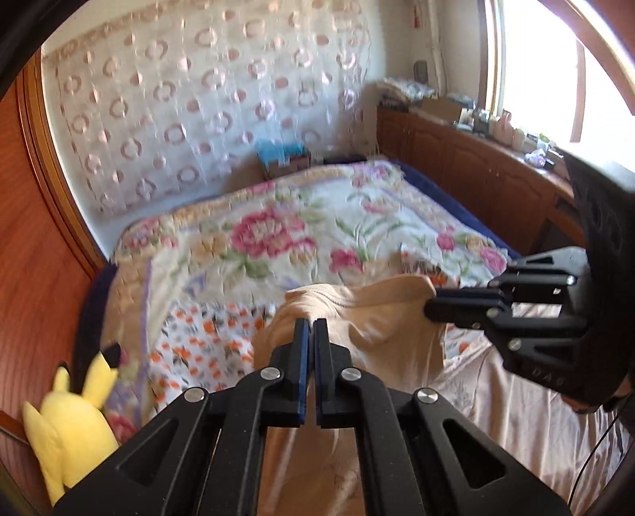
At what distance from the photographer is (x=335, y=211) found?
89.5cm

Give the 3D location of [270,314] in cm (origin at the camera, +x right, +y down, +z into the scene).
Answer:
(-9.5, 11.0, 56.9)

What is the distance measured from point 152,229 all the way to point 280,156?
0.992 metres

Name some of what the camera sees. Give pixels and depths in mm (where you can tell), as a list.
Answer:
- yellow plush toy [71, 421]
- wooden cabinet [476, 175]: 1178 mm
- orange-dotted white cloth [206, 337]: 541 mm
- flowered bedspread [277, 226]: 849 mm
- beige garment [377, 328]

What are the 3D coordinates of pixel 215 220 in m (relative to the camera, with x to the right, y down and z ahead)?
(-0.383, -0.191, 0.924)

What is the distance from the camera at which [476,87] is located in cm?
114.1

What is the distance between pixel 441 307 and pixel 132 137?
1825 millimetres

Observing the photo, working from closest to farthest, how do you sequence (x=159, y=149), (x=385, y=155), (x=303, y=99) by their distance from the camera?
1. (x=159, y=149)
2. (x=303, y=99)
3. (x=385, y=155)

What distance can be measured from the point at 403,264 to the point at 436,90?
5.539 feet

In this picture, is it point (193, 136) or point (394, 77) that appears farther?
point (394, 77)

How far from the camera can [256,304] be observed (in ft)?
2.003

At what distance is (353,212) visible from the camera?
2.911ft

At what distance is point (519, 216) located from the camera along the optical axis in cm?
98.5

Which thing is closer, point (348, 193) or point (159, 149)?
point (348, 193)

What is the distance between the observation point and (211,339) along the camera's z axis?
538 mm

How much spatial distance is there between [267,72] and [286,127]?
45.0 cm

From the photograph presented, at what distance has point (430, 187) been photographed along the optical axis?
1.033m

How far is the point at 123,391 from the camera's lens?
362mm
